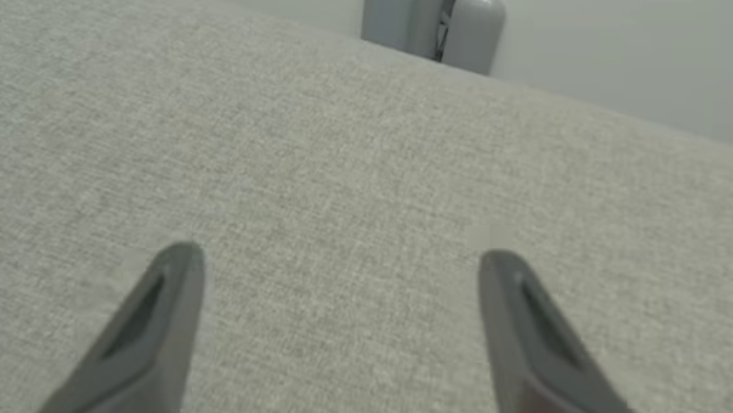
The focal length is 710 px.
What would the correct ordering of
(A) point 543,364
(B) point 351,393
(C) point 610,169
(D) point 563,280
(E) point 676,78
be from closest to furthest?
(A) point 543,364 → (B) point 351,393 → (D) point 563,280 → (C) point 610,169 → (E) point 676,78

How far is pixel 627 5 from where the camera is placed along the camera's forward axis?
1.600 ft

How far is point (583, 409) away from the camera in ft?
0.254

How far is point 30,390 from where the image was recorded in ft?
0.497

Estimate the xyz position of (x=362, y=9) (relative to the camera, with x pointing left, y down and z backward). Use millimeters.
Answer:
(4, -158, -565)

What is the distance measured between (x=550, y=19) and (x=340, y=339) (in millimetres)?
410

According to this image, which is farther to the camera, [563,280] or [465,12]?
[465,12]

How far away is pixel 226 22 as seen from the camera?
27.1cm

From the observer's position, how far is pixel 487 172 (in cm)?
22.3

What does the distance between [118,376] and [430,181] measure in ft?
0.485

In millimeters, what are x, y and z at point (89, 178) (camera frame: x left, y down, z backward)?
(80, -8, -198)

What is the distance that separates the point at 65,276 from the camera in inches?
6.83

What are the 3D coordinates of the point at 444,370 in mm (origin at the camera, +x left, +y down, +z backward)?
(-18, 39, -167)

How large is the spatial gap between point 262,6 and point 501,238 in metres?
0.456

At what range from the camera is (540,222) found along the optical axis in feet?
0.683

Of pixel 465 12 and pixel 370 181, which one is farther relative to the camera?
pixel 465 12

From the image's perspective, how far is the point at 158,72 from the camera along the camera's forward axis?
24.1 cm

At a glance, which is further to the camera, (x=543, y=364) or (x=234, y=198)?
(x=234, y=198)

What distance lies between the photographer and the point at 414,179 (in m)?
0.216

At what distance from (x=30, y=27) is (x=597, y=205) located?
208mm

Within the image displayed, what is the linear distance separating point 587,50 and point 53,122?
0.413 metres

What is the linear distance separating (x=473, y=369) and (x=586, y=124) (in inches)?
5.01

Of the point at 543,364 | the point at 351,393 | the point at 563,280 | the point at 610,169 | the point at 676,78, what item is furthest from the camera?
the point at 676,78
